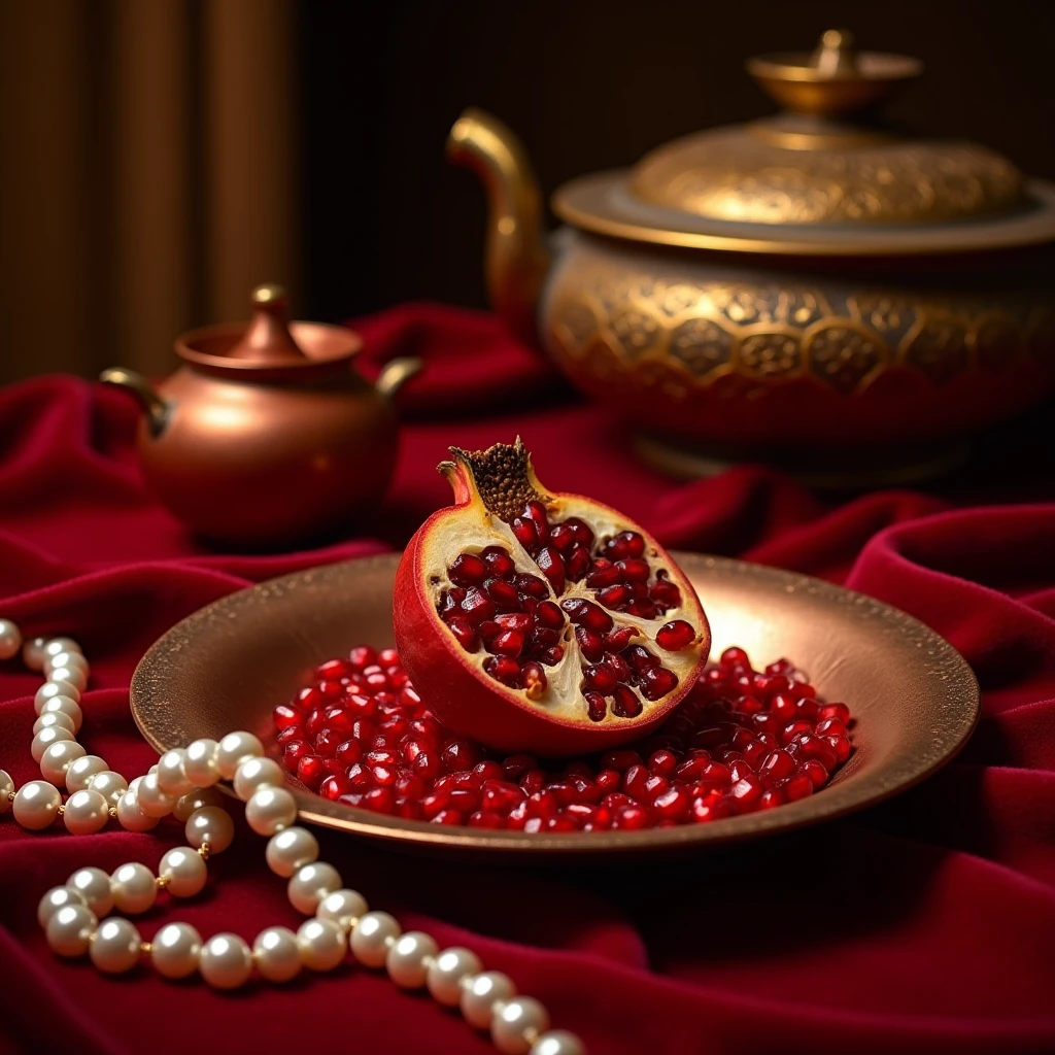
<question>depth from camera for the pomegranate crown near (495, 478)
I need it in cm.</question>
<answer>Approximately 65.7 cm</answer>
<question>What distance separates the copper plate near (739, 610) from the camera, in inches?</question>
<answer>Approximately 28.7 in</answer>
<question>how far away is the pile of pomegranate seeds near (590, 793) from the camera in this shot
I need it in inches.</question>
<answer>Approximately 24.0 in</answer>
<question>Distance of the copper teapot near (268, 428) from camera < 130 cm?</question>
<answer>Yes</answer>
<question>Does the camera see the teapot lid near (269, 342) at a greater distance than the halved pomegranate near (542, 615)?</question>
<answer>Yes</answer>
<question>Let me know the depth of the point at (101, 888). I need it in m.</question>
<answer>Approximately 0.586 m</answer>
